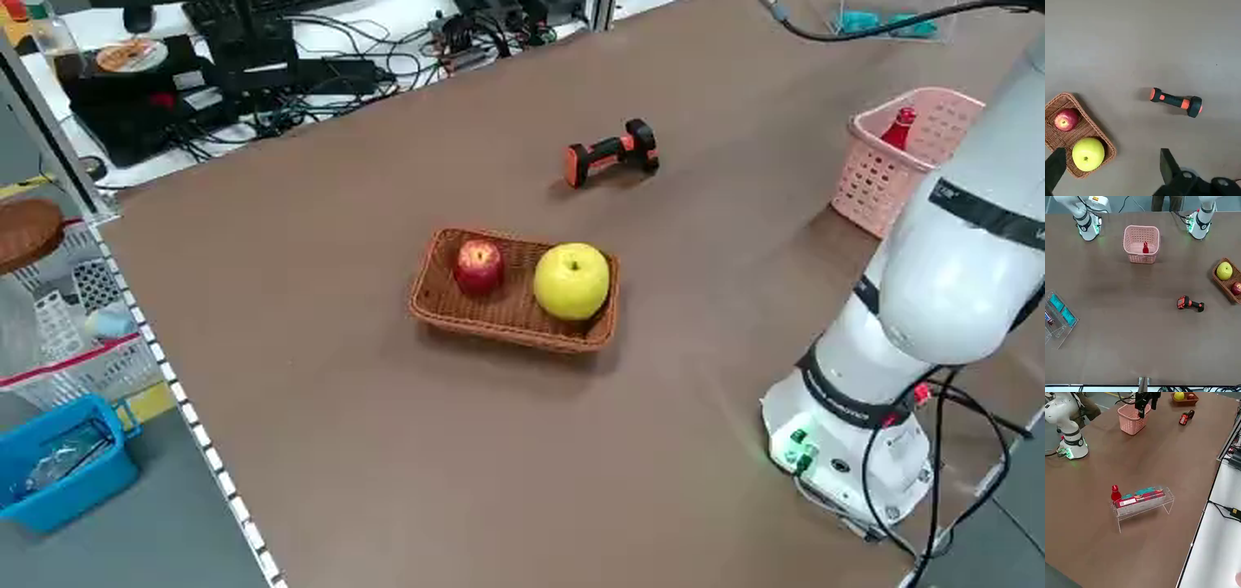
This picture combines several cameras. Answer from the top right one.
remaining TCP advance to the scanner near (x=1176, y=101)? Roughly 38 centimetres.
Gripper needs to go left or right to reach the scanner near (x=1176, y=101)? Right.
